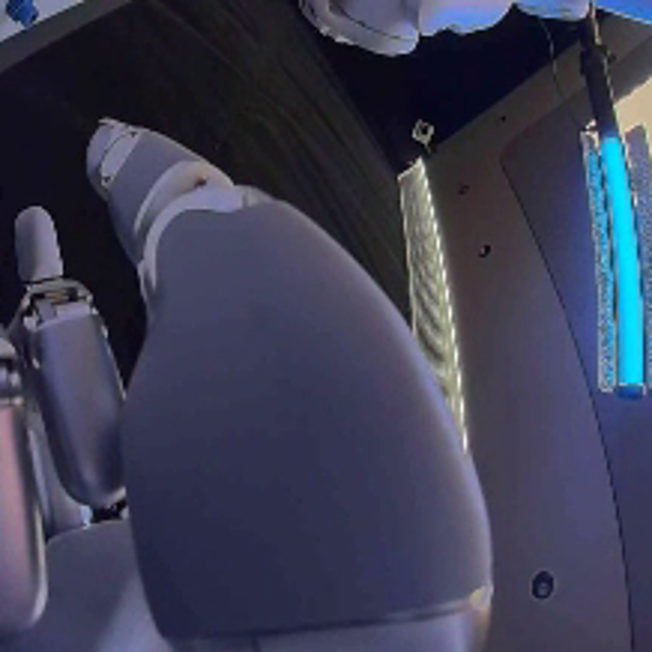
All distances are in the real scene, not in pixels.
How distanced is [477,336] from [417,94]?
1581 mm

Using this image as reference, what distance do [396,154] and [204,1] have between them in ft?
6.162

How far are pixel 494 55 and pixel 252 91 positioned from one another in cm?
204.5

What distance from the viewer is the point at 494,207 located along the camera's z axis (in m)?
2.360

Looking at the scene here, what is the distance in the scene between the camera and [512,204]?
2285 millimetres

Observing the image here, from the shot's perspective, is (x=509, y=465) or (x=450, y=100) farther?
(x=450, y=100)

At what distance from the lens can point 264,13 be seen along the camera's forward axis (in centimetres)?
198.8

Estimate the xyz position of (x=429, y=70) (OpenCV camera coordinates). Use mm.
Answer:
(832, -1403, 2734)

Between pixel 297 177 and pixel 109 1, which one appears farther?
pixel 297 177

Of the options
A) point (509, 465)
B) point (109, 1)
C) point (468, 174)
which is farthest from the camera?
point (468, 174)

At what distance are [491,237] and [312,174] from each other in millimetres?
1103

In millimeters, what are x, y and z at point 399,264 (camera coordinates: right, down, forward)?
(461, -293, 2558)

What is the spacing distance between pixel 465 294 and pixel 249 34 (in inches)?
59.68

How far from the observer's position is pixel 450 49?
2652 millimetres

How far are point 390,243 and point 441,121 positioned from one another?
3.314 feet

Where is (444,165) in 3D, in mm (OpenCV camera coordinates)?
(889, -874, 2865)

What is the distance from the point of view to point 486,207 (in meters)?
2.403

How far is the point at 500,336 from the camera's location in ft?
6.322

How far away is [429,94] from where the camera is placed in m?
2.827

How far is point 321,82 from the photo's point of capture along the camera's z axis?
2393 millimetres

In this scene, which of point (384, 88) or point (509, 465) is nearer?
point (509, 465)

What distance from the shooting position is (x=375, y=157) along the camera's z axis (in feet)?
9.391

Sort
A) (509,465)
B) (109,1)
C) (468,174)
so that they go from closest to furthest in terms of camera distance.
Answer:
(109,1) < (509,465) < (468,174)
